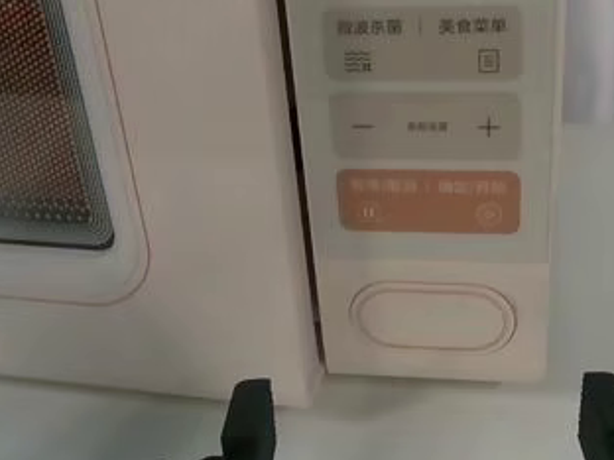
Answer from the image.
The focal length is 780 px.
Prompt: What's the depth of the control panel at (412, 42) in this frame in inches?
Response: About 8.9 inches

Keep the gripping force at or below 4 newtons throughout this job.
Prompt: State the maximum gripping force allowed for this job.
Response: The gripping force may be at most 4 newtons.

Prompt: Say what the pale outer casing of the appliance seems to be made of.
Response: Plastic, by the look of it

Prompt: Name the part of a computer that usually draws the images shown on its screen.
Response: The graphics processor (GPU)

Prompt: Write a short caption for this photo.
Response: Close view of a microwave's front

Prompt: please estimate depth for the button at (431, 317)
Report lengths in inches.
Response: About 10.5 inches

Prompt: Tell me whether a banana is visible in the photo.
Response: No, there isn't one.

